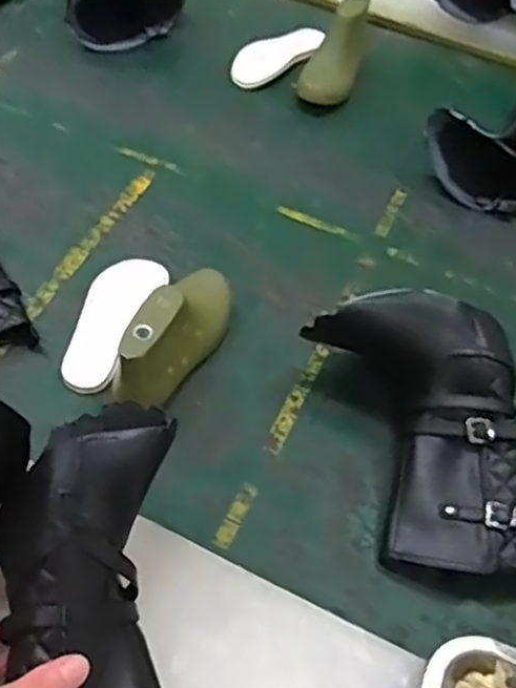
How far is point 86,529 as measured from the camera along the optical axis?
0.387 m

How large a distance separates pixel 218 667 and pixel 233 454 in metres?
0.202

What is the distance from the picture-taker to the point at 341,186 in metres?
0.880

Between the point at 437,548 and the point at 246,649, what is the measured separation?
17.5 centimetres

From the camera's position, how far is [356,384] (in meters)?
0.685

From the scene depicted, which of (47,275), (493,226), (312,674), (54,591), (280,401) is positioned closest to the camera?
(54,591)

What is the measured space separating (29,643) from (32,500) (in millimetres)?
79

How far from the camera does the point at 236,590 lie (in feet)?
1.593

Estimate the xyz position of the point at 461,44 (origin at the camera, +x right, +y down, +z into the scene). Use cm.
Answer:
(26.4, -39.1, 107.5)

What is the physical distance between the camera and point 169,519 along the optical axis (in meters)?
0.559

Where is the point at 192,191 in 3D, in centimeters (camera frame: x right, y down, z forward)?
(-7.6, -16.4, 82.9)

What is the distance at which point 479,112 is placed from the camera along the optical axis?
1.052 m

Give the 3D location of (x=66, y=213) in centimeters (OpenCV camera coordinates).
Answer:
(-20.8, -13.7, 78.9)

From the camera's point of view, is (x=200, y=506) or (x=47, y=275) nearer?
(x=200, y=506)

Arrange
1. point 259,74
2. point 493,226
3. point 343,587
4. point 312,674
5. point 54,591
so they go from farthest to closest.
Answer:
point 259,74 → point 493,226 → point 343,587 → point 312,674 → point 54,591

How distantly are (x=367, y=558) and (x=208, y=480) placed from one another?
140 mm

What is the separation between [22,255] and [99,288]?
103 millimetres

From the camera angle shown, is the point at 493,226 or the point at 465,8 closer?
the point at 493,226

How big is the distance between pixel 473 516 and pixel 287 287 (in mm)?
304

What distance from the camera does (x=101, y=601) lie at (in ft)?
1.270

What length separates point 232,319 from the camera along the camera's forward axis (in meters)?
0.713

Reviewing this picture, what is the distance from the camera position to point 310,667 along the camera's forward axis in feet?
1.513
